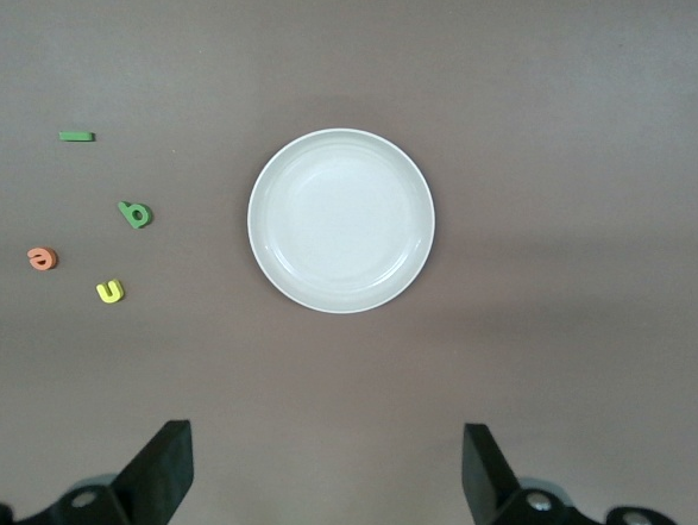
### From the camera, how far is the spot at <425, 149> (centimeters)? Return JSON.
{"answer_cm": 49.1}

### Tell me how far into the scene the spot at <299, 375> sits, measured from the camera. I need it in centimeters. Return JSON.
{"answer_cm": 55.9}

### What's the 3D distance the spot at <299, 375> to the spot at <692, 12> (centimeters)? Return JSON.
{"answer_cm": 57.5}

